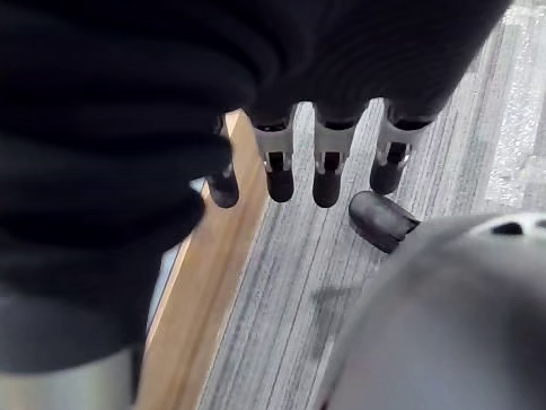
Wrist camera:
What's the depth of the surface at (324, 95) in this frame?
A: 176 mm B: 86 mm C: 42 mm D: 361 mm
B
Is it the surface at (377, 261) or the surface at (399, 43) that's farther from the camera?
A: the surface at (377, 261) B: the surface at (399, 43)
A
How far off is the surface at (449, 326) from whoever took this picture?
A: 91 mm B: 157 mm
B
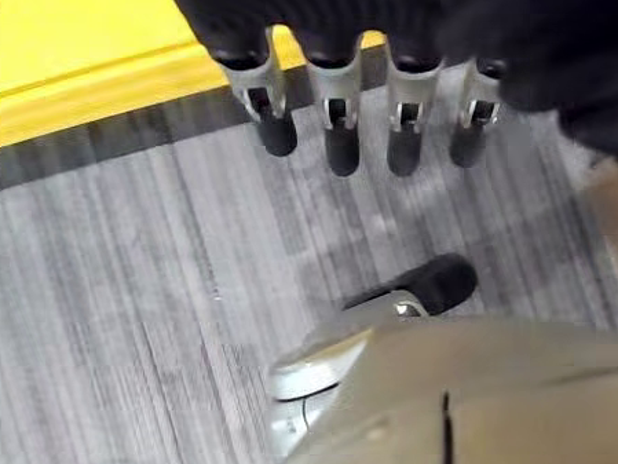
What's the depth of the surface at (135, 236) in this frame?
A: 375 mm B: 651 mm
B
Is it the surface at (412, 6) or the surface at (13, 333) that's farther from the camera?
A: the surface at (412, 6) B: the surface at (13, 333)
B
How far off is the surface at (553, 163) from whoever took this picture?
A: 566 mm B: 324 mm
A
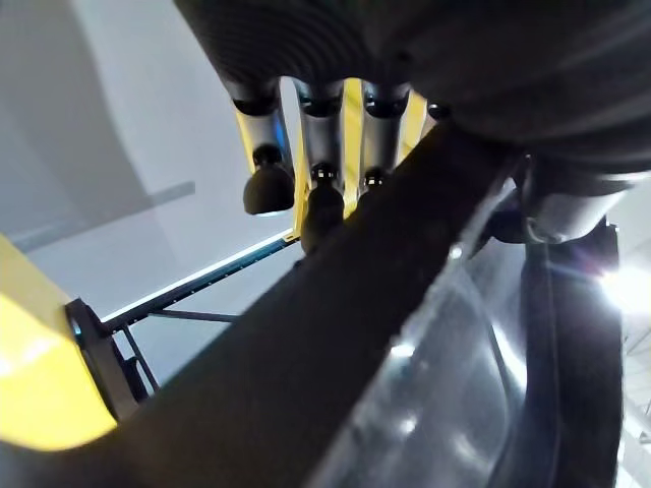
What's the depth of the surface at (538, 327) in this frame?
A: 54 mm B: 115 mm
B
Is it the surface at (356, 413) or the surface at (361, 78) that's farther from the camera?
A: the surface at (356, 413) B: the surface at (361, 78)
B
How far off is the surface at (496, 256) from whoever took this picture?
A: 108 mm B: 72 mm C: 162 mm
C
